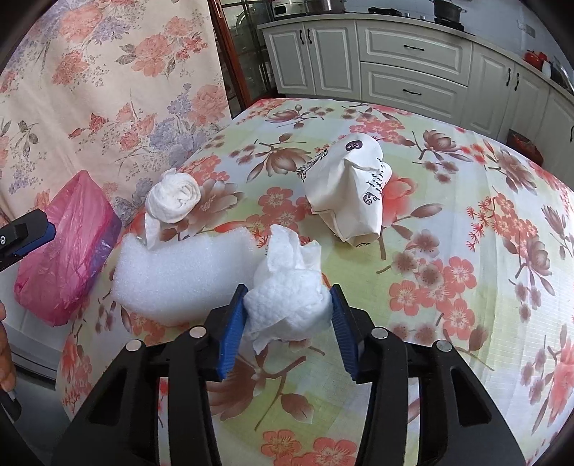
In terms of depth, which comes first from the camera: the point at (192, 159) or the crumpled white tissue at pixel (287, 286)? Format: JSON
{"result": "crumpled white tissue at pixel (287, 286)"}

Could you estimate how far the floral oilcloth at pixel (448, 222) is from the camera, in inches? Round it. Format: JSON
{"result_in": 6}

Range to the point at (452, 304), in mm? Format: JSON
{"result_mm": 113}

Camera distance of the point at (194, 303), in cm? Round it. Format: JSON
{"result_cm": 12}

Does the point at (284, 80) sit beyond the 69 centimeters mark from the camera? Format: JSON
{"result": true}

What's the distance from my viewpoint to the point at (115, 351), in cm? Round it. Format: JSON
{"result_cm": 14}

